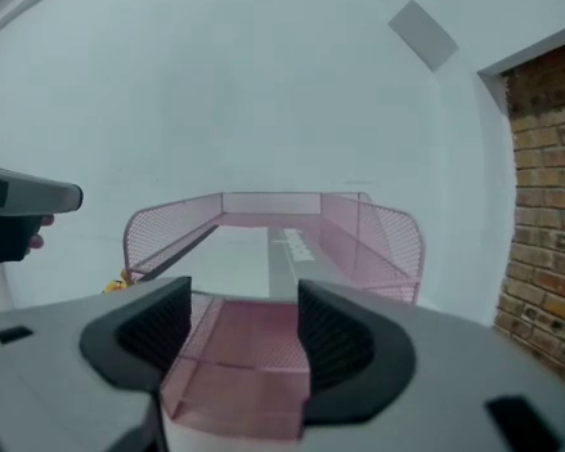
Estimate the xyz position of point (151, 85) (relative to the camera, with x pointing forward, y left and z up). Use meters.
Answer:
(0.362, 0.353, 0.375)

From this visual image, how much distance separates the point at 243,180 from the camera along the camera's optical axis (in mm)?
461

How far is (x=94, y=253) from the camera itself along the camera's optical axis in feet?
1.437

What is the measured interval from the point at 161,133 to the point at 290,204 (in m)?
0.379

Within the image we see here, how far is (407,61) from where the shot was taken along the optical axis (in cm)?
45.7

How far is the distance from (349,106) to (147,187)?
1.949ft

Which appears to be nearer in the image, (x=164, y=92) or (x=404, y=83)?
(x=164, y=92)

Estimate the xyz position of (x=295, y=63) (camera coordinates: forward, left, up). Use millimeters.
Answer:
(414, -51, 431)

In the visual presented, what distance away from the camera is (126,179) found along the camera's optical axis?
41.1 cm

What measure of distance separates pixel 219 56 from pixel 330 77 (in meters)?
0.315

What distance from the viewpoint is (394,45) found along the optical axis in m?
0.440

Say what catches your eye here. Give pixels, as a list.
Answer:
- notebook [287,245]
- organizer [376,233]

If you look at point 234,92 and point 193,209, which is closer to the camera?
point 193,209

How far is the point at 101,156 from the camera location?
382 millimetres

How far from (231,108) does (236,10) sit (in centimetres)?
34.0

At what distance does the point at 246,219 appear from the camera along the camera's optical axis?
41.8 cm

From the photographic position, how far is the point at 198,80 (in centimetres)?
38.4

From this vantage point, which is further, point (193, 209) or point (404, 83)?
point (404, 83)
